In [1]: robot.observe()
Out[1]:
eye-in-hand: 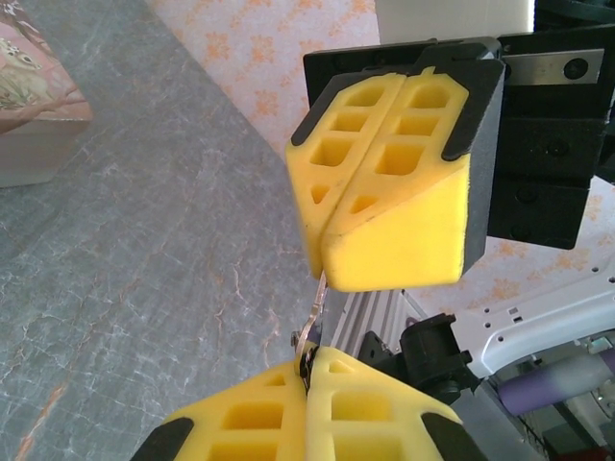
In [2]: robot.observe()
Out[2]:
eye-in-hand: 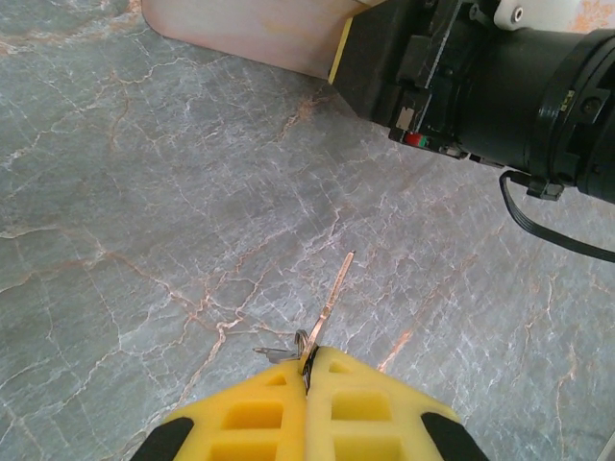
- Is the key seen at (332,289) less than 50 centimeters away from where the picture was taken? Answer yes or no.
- yes
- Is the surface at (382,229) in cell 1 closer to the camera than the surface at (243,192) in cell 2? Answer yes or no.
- yes
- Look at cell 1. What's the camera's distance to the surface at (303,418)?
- 6.4 centimeters
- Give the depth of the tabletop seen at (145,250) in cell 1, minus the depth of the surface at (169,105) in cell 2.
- 17.2 centimeters
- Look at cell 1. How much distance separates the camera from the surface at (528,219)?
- 13.0 centimeters
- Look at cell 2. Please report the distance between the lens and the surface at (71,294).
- 15.8 centimeters
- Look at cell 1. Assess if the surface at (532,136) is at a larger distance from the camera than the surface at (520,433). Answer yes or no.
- no
